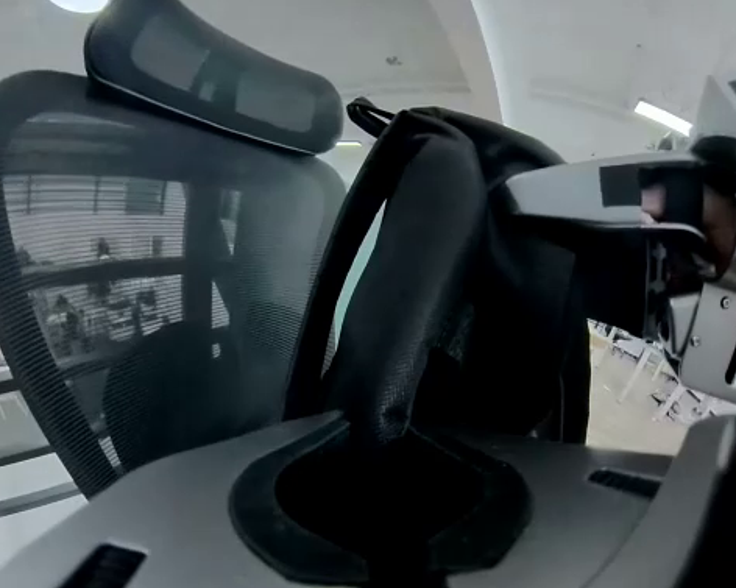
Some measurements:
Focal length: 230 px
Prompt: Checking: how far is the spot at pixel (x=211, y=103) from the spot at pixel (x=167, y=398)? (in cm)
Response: 34

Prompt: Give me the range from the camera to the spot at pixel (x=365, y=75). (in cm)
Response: 307

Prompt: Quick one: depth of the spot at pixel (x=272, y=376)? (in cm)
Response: 34

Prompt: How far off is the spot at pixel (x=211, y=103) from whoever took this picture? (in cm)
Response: 20

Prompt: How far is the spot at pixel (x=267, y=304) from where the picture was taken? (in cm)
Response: 33

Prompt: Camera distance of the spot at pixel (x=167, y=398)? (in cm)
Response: 20

